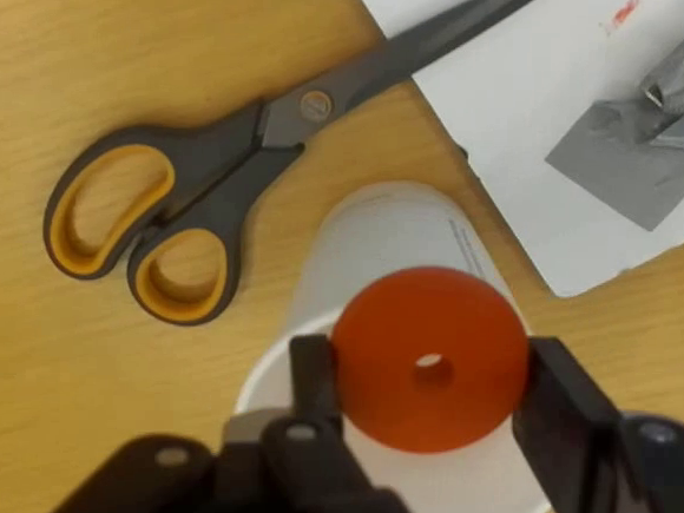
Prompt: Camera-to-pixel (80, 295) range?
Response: Roughly 0.337 m.

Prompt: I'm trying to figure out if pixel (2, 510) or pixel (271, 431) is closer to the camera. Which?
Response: Pixel (271, 431).

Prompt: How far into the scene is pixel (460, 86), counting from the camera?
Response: Roughly 0.289 m.

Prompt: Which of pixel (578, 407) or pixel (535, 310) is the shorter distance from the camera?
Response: Pixel (578, 407).

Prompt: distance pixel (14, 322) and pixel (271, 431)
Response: Roughly 0.251 m.

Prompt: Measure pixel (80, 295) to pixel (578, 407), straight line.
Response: Roughly 0.242 m.

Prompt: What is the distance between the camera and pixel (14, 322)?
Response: Roughly 0.344 m.

